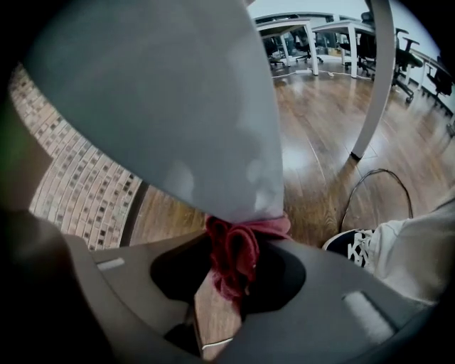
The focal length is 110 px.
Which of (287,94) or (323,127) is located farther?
(287,94)

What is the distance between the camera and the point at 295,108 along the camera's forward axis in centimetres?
63.6

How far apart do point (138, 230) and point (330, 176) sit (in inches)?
49.21

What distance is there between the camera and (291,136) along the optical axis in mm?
520

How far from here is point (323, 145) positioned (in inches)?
16.17

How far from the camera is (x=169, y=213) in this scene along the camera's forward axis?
0.60 meters

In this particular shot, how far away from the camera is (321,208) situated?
0.30 meters

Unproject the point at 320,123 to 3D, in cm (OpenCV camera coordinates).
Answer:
(51.8, -31.9, 47.9)

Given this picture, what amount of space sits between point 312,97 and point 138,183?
1.72 meters

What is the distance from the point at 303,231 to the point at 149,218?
0.94m

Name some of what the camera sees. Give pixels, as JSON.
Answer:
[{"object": "red cloth", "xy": [235, 256]}, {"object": "grey table leg", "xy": [178, 107]}]

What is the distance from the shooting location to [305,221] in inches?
12.00

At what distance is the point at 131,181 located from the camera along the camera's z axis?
0.77 m

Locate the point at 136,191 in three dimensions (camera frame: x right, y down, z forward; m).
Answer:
(-0.873, 0.119, 0.799)

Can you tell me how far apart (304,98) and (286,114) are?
0.32 metres

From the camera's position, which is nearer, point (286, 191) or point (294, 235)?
point (294, 235)

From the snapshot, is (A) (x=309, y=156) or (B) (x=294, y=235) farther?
(A) (x=309, y=156)

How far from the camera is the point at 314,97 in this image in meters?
0.63
